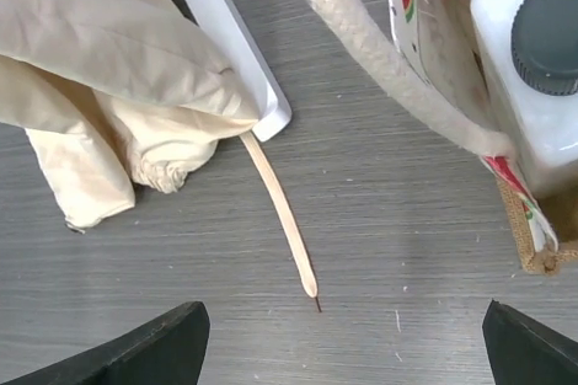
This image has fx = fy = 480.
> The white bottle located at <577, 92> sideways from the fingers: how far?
7.9 cm right, approximately.
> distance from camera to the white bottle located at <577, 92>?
I'd say 16.3 cm.
